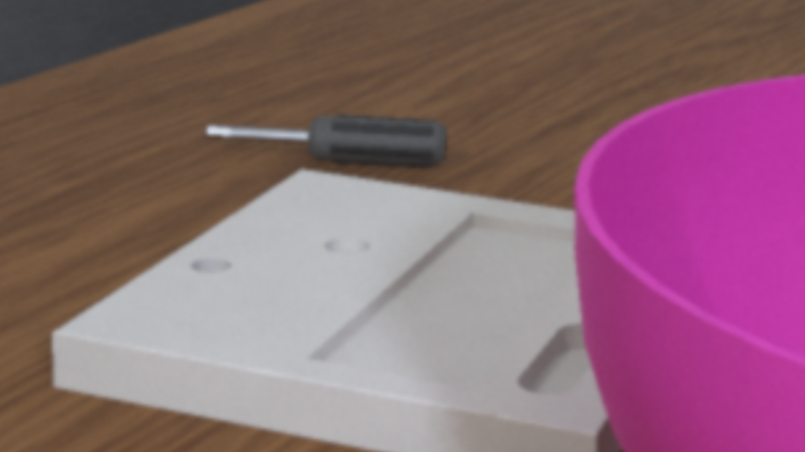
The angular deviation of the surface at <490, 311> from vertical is 90 degrees.
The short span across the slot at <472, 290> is 5.3 centimetres.
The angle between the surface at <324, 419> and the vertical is 0 degrees.
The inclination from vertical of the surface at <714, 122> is 2 degrees.
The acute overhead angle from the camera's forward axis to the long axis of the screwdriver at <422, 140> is 85 degrees.
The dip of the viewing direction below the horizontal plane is 20 degrees.
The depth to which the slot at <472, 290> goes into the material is 0.5 centimetres.
